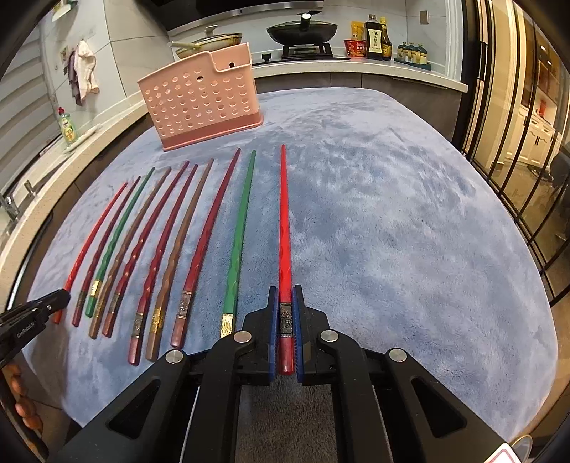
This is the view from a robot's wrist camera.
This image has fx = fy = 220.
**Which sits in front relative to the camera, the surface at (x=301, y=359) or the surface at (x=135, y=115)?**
the surface at (x=301, y=359)

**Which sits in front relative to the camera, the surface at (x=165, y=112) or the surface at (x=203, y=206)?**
the surface at (x=203, y=206)

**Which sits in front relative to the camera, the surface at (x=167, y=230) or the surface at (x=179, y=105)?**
the surface at (x=167, y=230)

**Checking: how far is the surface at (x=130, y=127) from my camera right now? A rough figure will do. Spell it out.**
fifty-two centimetres

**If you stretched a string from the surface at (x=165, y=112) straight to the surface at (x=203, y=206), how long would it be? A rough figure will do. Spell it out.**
twenty-two centimetres

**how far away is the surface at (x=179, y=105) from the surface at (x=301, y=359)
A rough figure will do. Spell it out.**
thirty-six centimetres

